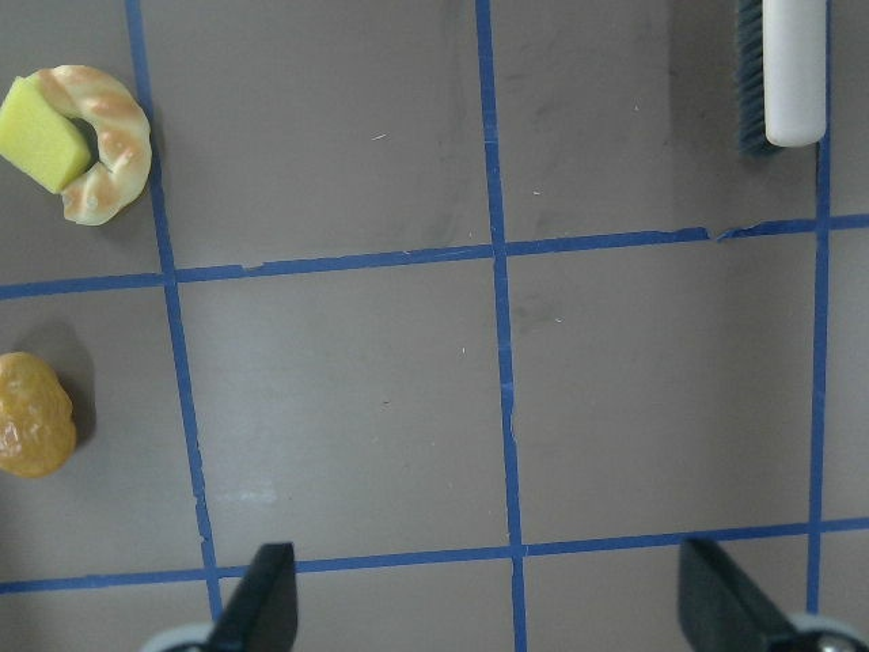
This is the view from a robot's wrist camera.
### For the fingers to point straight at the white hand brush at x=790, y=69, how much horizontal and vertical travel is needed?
right 0.201 m, up 0.191 m

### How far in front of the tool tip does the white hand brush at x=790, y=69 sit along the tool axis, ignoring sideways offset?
0.244 m

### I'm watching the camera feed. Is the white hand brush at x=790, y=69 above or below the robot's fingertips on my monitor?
above

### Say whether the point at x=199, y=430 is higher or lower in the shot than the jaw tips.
higher

